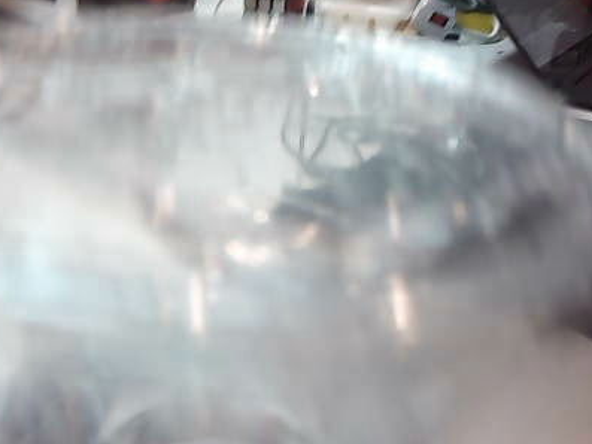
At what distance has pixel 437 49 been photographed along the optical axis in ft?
2.66

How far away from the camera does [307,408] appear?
20.9 cm

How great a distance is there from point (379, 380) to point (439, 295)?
2.68 inches

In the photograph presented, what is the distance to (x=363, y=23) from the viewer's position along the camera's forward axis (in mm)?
837

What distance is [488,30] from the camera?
2.947 ft

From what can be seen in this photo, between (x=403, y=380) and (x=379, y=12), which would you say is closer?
(x=403, y=380)

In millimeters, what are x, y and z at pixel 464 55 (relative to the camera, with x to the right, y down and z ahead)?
(190, -188, 795)

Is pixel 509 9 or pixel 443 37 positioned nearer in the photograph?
pixel 509 9

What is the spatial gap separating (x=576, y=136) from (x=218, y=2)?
23.02 inches

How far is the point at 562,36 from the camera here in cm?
74.4

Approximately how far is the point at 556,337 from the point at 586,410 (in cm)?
4.2

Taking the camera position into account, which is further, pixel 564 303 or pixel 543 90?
pixel 543 90

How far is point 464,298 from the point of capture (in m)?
0.28

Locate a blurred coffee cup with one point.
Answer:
(213, 271)

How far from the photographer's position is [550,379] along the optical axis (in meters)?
0.24

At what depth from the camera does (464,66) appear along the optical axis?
74.8 centimetres

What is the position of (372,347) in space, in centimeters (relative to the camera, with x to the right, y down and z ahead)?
(2.7, 4.6, 24.4)
